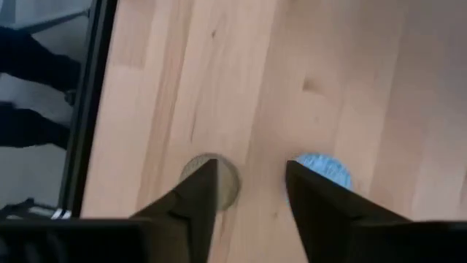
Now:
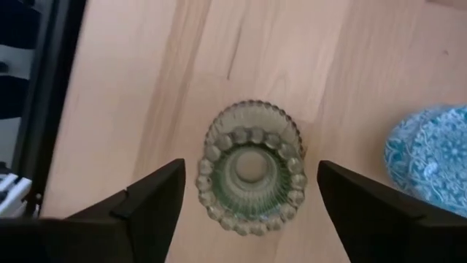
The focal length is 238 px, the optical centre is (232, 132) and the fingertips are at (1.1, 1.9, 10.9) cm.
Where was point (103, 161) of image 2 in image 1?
[117, 193]
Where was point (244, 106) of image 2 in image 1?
[201, 158]
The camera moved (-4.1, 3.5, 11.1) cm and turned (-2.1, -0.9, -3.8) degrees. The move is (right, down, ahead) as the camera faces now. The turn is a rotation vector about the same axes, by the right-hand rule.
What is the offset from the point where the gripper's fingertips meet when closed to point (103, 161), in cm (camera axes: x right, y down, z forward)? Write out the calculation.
Match in image 1: (117, 193)
Lens distortion: small
With the camera's turn undone = (117, 193) rotated by (2.1, 0.9, 3.8) degrees = (119, 176)
Parallax in x = 119 - 103 = 16 px
Pixels from centre = 119 - 232 = -113 px
Depth = (focal length * move right - pixels from centre * move ahead) / parallax = (238 * (-4.1) - (-113) * 11.1) / 16 = (-975.8 - (-1254.3)) / 16 = 278.5 / 16 = 17.4 cm
Right of the camera = (x - centre x) * depth / focal length = (103 - 232) * 17.4 / 238 = -9.4 cm
Down from the camera = (y - centre y) * depth / focal length = (161 - 132) * 17.4 / 238 = 2.1 cm
From the fingertips = (right, down, depth) - fingertips = (-9.4, 2.1, 17.4) - (1.1, 1.9, 10.9) = (-10.5, 0.2, 6.5) cm
If I closed now, would that point be between the fingertips? no
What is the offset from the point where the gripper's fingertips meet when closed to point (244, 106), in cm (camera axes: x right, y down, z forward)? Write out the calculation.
Match in image 1: (201, 158)
Lens distortion: small
With the camera's turn undone = (201, 158) rotated by (2.1, 0.9, 3.8) degrees = (204, 147)
Parallax in y = 147 - 106 = 41 px
Pixels from centre = 147 - 132 = 15 px
Depth = (focal length * move down - pixels from centre * move ahead) / parallax = (238 * 3.5 - 15 * 11.1) / 41 = (833 - 166.5) / 41 = 666.5 / 41 = 16.3 cm
Right of the camera = (x - centre x) * depth / focal length = (244 - 232) * 16.3 / 238 = 0.8 cm
Down from the camera = (y - centre y) * depth / focal length = (106 - 132) * 16.3 / 238 = -1.8 cm
From the fingertips = (right, down, depth) - fingertips = (0.8, -1.8, 16.3) - (1.1, 1.9, 10.9) = (-0.3, -3.7, 5.4) cm
If I closed now, would that point be between the fingertips? no
